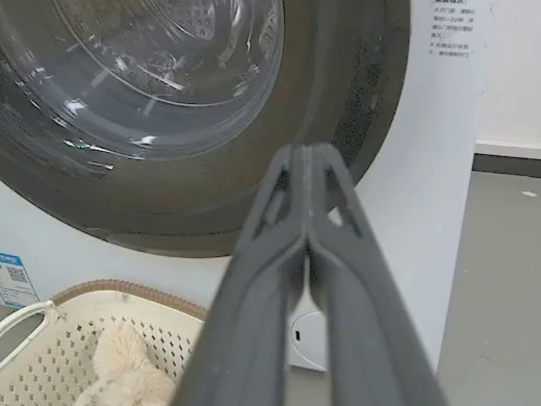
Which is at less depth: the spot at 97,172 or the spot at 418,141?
The nearer one is the spot at 418,141.
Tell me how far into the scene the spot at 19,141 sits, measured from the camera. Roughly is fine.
Roughly 53 cm from the viewpoint.
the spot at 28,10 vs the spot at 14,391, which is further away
The spot at 14,391 is further away.
